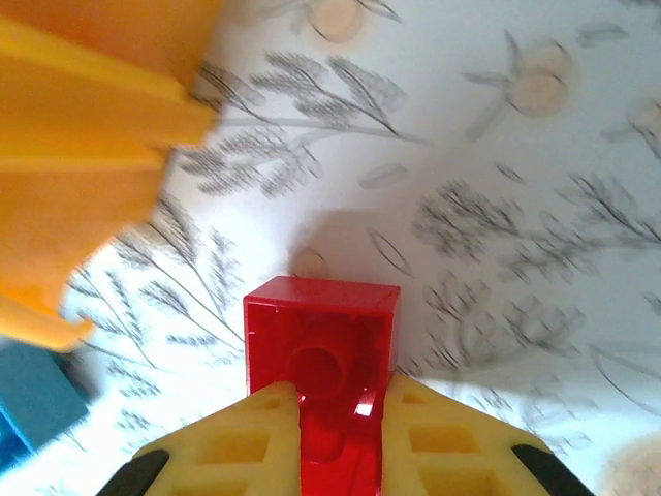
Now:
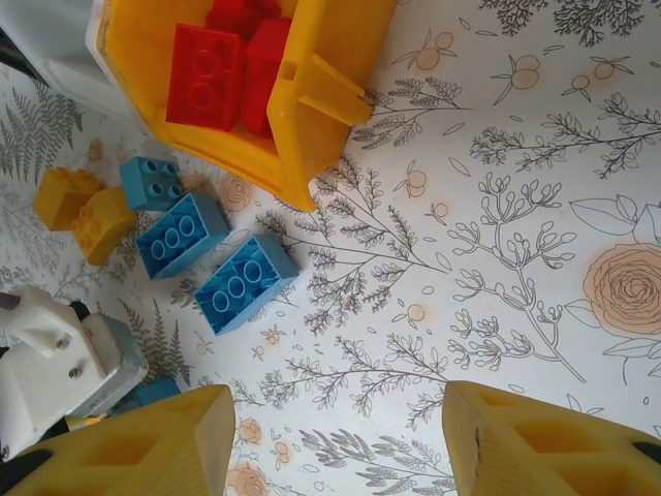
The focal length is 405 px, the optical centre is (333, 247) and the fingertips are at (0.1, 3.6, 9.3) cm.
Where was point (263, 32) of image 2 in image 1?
out of view
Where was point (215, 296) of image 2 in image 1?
out of view
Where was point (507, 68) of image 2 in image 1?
[502, 63]
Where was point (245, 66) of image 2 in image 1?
out of view
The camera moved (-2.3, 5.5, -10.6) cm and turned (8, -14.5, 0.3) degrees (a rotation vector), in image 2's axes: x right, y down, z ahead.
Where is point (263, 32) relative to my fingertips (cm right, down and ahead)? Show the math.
Same point in image 1: out of view, so can't triangulate
Depth by eye: about 18.2 cm
Right of the camera = (x - centre x) * depth / focal length = (263 - 333) * 18.2 / 405 = -3.1 cm
Down from the camera = (y - centre y) * depth / focal length = (32 - 247) * 18.2 / 405 = -9.7 cm
Offset = (right, down, depth) - fingertips = (-3.1, -9.7, 18.2) - (0.1, 3.6, 9.3) = (-3.2, -13.3, 8.9) cm
Would closing now pinch that exact spot? no
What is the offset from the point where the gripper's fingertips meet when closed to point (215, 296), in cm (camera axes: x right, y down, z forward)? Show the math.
Same point in image 1: out of view, so can't triangulate
Depth by eye: about 24.9 cm
Right of the camera = (x - centre x) * depth / focal length = (215 - 333) * 24.9 / 405 = -7.3 cm
Down from the camera = (y - centre y) * depth / focal length = (296 - 247) * 24.9 / 405 = 3.0 cm
Offset = (right, down, depth) - fingertips = (-7.3, 3.0, 24.9) - (0.1, 3.6, 9.3) = (-7.4, -0.6, 15.6) cm
Would closing now pinch that exact spot? no
